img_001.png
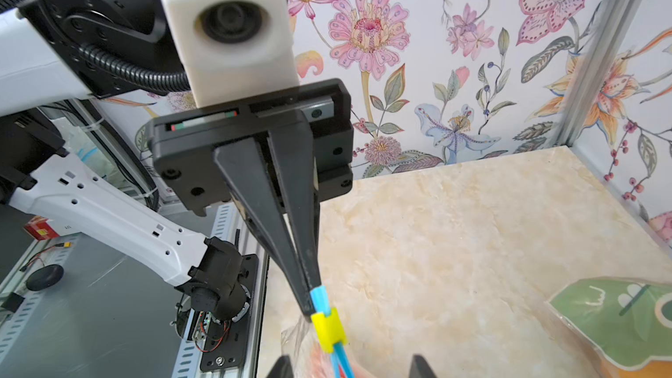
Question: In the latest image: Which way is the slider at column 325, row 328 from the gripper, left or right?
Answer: Left.

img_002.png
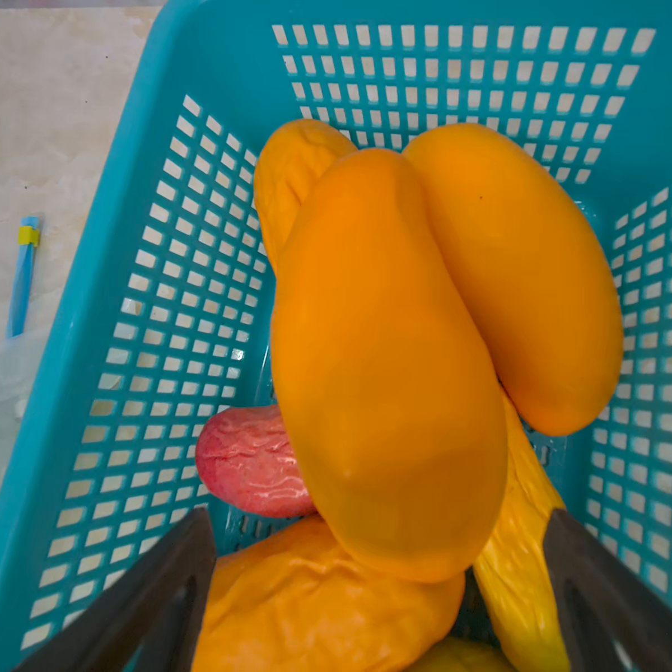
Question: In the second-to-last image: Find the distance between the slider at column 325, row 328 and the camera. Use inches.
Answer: About 4.6in.

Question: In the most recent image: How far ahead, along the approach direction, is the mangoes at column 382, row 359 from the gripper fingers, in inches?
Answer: About 1.4in.

